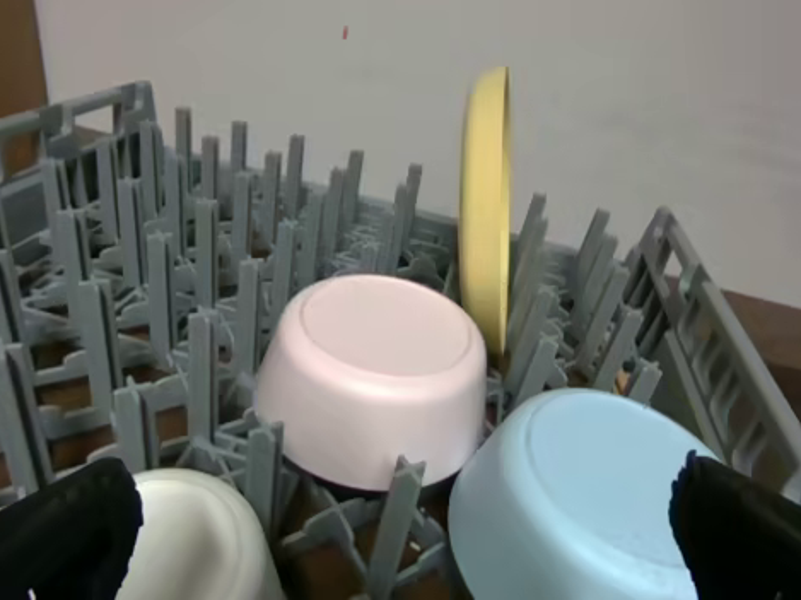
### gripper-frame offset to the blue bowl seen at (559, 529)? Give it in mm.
right 53 mm; down 76 mm; forward 57 mm

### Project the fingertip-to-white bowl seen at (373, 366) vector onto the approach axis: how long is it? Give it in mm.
approximately 126 mm

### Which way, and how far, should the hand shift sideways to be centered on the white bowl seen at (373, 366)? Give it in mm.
left 10 mm

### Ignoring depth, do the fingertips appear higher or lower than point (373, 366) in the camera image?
lower

